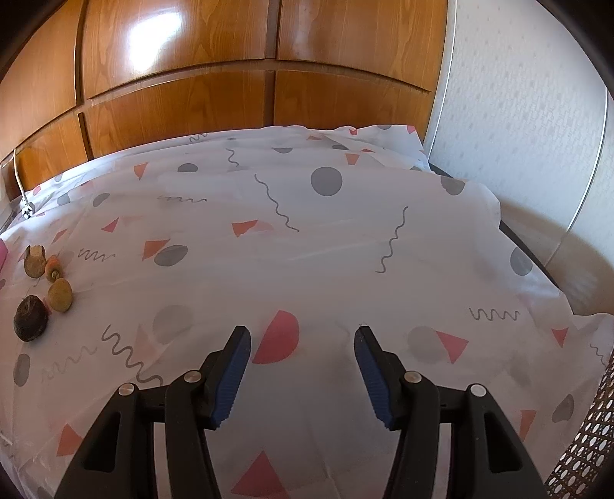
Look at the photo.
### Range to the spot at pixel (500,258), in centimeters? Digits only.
18.0

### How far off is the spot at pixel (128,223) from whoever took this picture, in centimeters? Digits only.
20.2

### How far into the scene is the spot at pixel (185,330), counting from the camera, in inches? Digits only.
5.0

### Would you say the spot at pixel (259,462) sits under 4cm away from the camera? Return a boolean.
False

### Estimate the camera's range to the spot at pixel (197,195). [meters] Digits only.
0.242

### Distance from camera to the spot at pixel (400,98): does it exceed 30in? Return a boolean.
False

